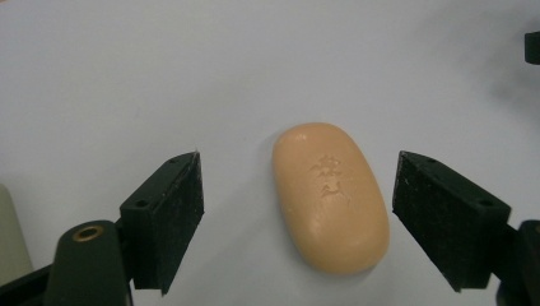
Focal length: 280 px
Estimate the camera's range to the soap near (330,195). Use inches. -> About 5.8 in from the camera.
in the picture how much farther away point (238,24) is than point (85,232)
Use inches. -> My estimate is 7.4 in.
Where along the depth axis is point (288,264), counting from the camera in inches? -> Around 6.0 in.
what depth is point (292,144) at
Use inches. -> Somewhere near 6.5 in.
